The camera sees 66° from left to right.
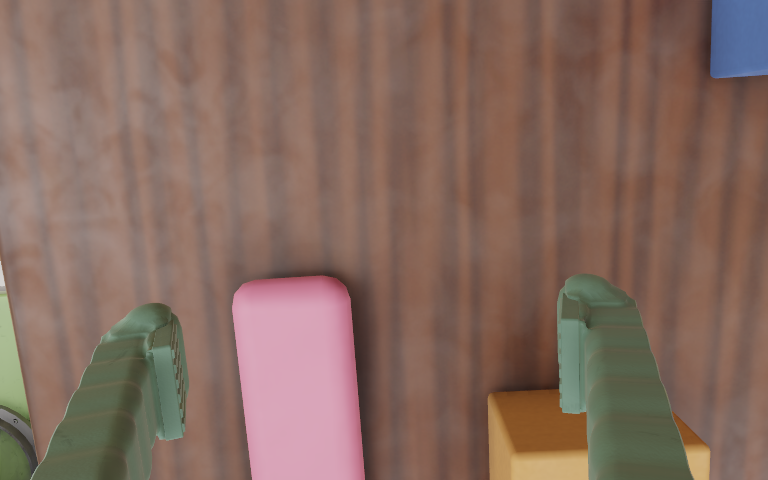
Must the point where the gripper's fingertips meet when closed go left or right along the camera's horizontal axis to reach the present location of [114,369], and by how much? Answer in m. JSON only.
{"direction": "left", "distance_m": 0.076}

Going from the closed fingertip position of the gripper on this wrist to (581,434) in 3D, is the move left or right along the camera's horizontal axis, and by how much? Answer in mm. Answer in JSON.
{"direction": "right", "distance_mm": 140}

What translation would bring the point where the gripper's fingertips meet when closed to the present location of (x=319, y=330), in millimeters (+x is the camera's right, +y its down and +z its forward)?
(-42, 28, 201)

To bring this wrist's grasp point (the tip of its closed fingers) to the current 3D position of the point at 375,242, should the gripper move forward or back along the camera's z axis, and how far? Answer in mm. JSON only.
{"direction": "forward", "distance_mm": 230}

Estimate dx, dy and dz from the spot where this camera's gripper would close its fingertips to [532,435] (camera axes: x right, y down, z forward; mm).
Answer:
(107, 97, 176)

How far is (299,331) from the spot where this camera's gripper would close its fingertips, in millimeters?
211

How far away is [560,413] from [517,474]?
7.1 cm

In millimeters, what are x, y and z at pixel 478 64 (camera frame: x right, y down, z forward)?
(70, -130, 436)

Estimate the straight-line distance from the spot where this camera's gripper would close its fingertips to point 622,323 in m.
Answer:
0.09

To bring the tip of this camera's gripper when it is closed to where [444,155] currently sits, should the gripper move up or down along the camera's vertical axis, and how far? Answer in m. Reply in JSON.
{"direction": "up", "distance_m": 0.102}

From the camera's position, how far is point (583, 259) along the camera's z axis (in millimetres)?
461

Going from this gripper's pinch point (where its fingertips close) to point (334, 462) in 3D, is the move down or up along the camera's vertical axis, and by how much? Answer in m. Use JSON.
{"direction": "down", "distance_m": 0.131}

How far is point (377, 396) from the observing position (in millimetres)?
483

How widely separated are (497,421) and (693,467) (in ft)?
0.42

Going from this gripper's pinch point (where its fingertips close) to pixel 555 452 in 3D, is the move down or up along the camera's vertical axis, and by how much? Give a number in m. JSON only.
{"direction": "down", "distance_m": 0.100}

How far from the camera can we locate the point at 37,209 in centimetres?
45.8

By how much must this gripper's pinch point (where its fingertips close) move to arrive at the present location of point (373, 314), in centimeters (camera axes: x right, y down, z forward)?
(-0.3, 2.1, 24.0)

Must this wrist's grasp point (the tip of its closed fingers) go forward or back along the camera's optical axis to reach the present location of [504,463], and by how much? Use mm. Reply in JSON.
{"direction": "forward", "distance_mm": 182}

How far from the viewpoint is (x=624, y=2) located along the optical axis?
0.43m

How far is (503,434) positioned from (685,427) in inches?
4.88
